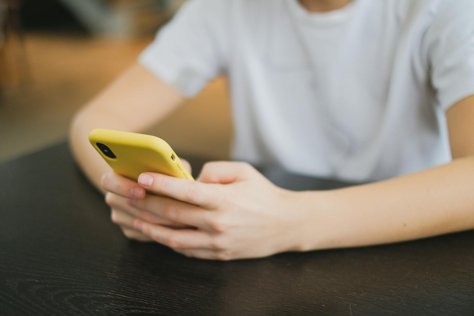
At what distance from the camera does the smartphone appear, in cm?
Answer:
roughly 58.1 cm
